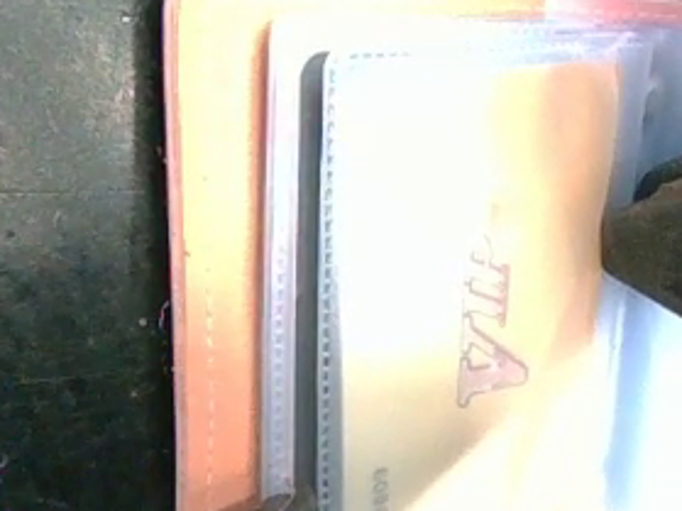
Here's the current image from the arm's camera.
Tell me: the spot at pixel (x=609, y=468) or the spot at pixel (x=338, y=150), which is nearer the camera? The spot at pixel (x=338, y=150).
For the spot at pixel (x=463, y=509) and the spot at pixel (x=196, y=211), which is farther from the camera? The spot at pixel (x=463, y=509).
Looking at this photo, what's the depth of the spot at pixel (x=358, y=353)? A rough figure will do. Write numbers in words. Fifteen centimetres.
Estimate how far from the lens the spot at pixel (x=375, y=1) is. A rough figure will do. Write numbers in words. Fourteen centimetres.
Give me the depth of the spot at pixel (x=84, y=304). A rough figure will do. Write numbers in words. Fourteen centimetres.
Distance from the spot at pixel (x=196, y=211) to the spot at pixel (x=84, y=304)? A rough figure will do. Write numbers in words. Two centimetres.
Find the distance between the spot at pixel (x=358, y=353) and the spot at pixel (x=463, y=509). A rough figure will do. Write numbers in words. Four centimetres.
